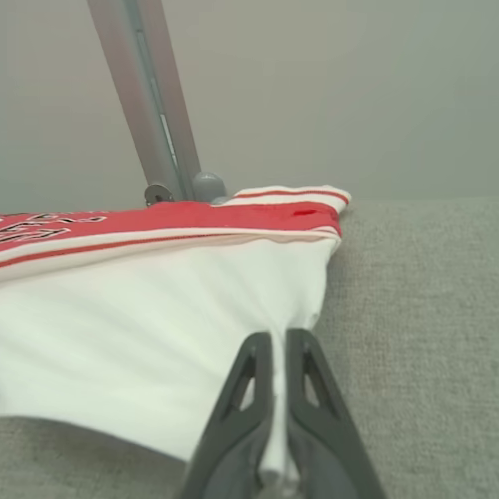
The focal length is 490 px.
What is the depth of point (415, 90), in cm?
49.5
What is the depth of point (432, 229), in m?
0.26
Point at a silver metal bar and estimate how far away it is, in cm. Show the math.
Pixel: (143, 79)
Endpoints: (113, 83), (175, 64)
Size in the image = sqrt((175 - 113)^2 + (83 - 64)^2) = 65 px
Physical size: about 7.4 cm
Depth = focal length * physical size / size in the image = 490 * 7.4 / 65 = 55.8 cm
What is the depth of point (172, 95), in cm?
54.6
